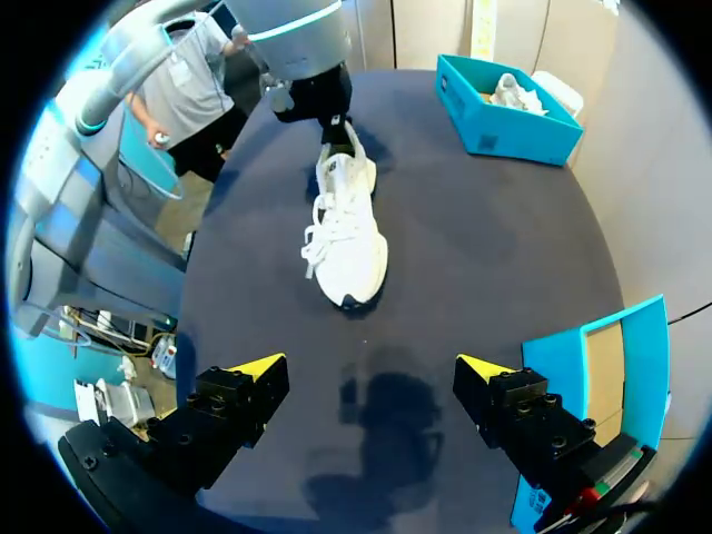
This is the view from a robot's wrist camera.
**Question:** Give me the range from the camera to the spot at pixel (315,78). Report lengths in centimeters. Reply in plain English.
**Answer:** The camera sees the spot at pixel (315,78) at a depth of 21.3 centimeters.

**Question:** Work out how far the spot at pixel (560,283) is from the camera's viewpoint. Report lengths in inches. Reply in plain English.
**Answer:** The spot at pixel (560,283) is at a depth of 12.9 inches.

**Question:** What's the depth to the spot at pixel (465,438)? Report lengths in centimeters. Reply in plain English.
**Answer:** Looking through the camera, the spot at pixel (465,438) is about 26.1 centimeters away.

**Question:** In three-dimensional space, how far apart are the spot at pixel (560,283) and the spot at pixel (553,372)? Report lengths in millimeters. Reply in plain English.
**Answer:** Measured point to point, the spot at pixel (560,283) and the spot at pixel (553,372) are 162 millimeters apart.

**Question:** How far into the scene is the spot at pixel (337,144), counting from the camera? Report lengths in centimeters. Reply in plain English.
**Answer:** From the viewpoint of this photo, the spot at pixel (337,144) is 31.8 centimeters away.

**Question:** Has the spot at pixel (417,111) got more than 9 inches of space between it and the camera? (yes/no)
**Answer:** yes

